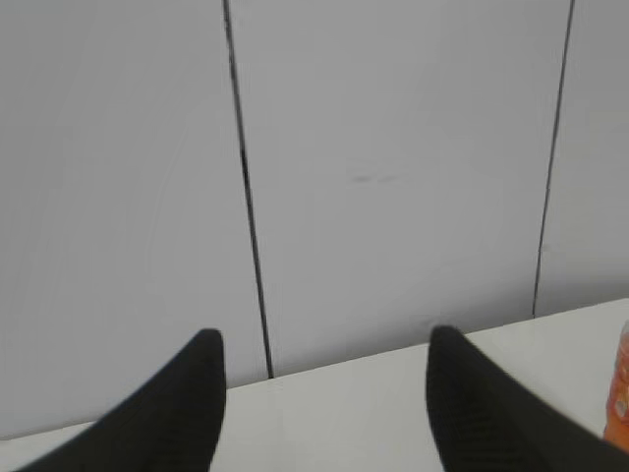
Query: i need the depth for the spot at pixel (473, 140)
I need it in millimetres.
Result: Roughly 522 millimetres
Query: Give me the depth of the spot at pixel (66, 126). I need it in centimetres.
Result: Roughly 41.0 centimetres
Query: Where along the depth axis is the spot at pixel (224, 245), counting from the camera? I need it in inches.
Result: Roughly 19.5 inches
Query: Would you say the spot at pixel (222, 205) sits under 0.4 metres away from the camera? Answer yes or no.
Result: No
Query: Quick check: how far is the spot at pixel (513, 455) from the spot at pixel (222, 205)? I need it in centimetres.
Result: Roughly 42.4 centimetres
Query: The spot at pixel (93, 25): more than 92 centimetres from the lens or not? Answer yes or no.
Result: No
